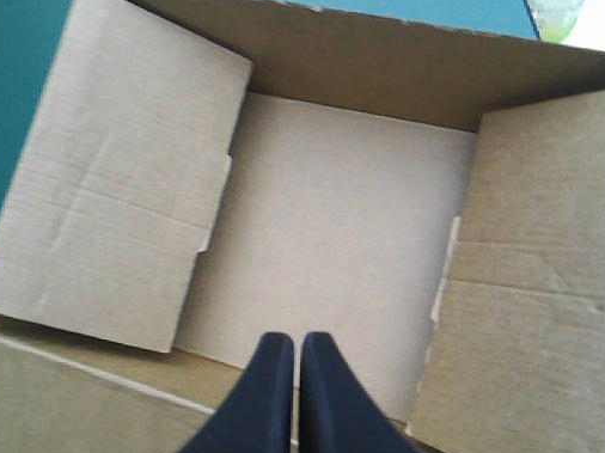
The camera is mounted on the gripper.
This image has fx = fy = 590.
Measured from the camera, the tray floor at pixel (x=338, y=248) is 37.5 cm away.
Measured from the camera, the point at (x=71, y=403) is 27.2 cm away.
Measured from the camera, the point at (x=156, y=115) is 32.1 cm away.
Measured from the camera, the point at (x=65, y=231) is 29.4 cm away.
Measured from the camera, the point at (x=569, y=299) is 26.9 cm away.
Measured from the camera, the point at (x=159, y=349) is 32.1 cm away.
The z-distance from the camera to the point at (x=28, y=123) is 43.8 cm.
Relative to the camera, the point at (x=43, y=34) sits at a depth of 45.7 cm.
